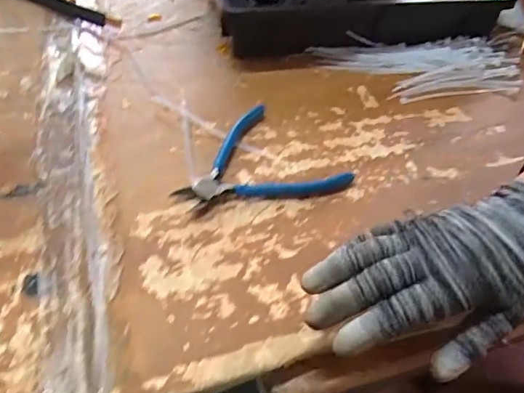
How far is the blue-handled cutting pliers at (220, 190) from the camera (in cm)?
43.4
